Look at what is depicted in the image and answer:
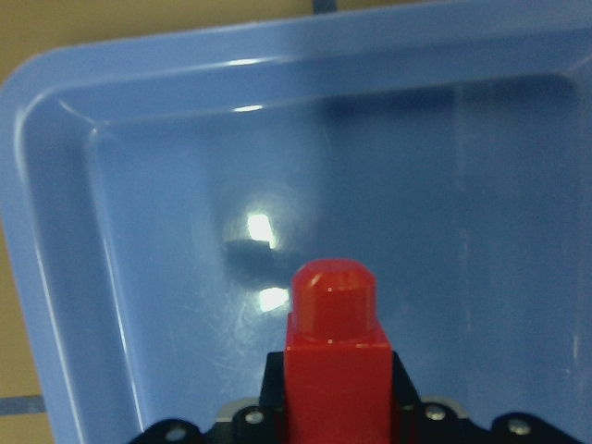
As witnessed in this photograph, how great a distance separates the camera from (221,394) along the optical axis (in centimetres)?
21.0

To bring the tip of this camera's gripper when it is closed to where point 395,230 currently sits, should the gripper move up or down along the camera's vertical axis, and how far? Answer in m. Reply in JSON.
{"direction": "up", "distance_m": 0.054}

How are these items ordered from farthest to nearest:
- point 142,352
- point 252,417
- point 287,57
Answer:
point 142,352
point 287,57
point 252,417

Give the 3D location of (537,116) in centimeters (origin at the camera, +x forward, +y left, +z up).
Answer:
(18.3, -10.2, 4.6)

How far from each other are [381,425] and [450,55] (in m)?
0.133

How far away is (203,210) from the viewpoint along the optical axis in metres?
0.194

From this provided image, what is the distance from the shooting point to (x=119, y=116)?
7.16 inches

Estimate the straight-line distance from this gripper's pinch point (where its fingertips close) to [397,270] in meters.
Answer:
0.061

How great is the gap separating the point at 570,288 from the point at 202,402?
0.182 meters

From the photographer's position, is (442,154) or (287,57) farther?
(442,154)

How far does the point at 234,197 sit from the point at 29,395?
14.5 cm

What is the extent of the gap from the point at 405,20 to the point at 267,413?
138mm

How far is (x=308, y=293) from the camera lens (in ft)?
0.423

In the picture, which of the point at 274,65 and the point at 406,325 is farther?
the point at 406,325

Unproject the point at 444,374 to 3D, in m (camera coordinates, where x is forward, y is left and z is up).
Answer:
(0.204, -0.070, -0.072)

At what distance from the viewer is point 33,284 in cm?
17.3

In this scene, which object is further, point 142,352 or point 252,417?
point 142,352

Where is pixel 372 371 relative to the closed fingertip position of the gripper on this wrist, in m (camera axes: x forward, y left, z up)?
(-0.037, -0.009, 0.015)

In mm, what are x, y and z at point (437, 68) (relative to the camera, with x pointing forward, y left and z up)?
(170, -55, 62)

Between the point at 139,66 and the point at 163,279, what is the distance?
0.308 feet

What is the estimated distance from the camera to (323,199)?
192mm

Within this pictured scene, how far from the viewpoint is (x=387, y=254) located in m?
0.196

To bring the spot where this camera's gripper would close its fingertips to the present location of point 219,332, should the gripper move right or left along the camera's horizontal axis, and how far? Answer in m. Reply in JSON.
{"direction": "left", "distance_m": 0.050}

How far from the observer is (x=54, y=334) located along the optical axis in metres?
0.177

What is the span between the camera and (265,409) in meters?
0.115

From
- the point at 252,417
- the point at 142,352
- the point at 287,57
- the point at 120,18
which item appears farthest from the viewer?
the point at 142,352

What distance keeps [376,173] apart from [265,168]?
0.160ft
